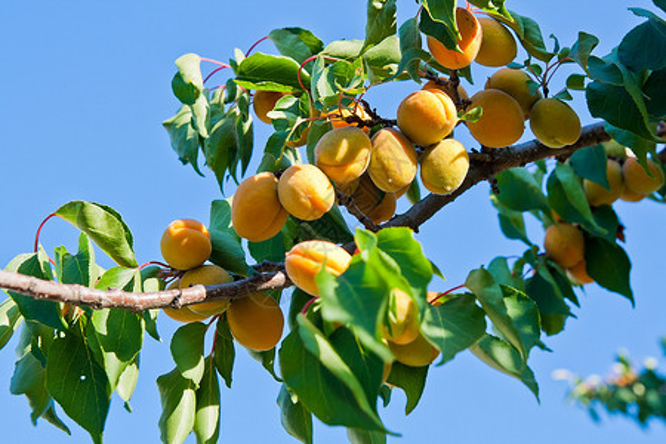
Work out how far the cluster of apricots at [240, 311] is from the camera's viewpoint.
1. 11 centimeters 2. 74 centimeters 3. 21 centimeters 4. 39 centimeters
2.
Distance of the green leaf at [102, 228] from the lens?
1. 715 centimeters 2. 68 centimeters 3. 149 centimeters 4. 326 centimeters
2.
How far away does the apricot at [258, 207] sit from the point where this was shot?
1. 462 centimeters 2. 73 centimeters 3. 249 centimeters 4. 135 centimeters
2.
